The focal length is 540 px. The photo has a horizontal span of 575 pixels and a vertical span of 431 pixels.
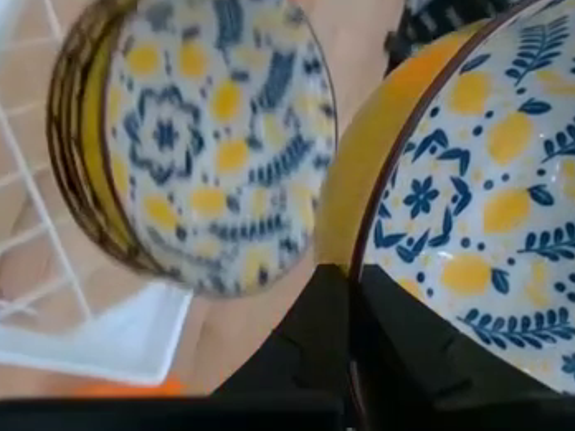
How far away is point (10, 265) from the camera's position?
361 millimetres

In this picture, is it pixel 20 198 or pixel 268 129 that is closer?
pixel 268 129

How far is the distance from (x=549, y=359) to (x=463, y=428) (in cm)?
12.2

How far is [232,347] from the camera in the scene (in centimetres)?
51.1

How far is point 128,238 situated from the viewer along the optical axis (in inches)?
7.15

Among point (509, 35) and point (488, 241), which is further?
point (488, 241)

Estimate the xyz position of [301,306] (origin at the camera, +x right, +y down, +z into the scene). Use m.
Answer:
(0.002, 0.014, 0.085)

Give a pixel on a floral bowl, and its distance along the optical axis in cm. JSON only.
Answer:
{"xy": [522, 182], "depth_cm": 16.4}

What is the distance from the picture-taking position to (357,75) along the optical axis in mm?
626

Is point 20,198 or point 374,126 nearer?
point 374,126

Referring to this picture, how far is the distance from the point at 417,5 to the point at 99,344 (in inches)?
24.35

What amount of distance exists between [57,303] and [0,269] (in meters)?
0.047

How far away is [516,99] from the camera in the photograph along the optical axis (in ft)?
0.492

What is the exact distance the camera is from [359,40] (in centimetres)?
62.4

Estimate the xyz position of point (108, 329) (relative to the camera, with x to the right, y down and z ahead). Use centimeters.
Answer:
(-8.6, 5.5, 26.1)

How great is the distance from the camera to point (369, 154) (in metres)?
0.107

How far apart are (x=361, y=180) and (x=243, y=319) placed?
0.429 meters

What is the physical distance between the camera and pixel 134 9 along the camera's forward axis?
17.4cm
